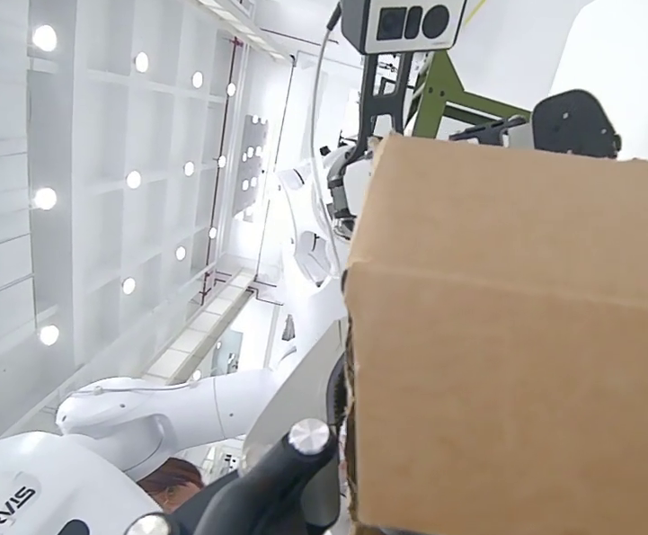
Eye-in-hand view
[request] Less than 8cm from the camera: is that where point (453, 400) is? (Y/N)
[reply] Y
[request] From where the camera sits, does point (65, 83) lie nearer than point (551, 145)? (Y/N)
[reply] N
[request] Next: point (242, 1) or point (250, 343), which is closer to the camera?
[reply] Point (242, 1)
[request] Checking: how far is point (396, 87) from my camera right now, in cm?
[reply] 29cm
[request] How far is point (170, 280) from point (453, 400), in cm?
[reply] 675cm
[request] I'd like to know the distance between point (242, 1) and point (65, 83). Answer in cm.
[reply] 234cm
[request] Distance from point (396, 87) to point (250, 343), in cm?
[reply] 635cm
